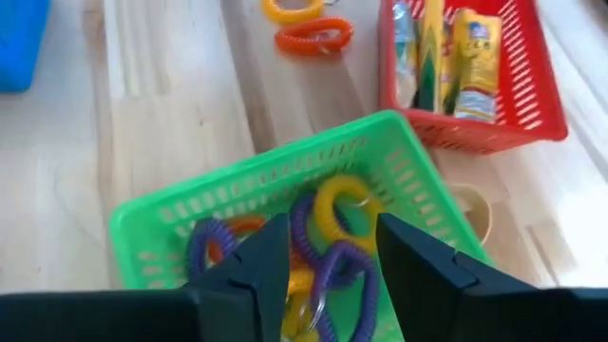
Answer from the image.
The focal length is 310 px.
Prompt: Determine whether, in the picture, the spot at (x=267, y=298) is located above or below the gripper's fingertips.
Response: Below.

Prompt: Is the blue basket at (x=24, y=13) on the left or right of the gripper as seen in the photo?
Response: Left.

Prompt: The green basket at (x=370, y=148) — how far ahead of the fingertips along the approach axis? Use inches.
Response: 3.3 inches.

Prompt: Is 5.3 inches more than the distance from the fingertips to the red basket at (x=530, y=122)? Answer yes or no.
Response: No.

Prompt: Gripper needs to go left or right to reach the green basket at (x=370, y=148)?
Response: Right.

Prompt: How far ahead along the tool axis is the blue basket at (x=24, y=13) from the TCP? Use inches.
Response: 4.7 inches.

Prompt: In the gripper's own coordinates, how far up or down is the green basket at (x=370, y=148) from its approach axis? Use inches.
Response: Up by 0.1 inches.

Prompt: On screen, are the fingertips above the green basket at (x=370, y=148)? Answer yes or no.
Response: No.

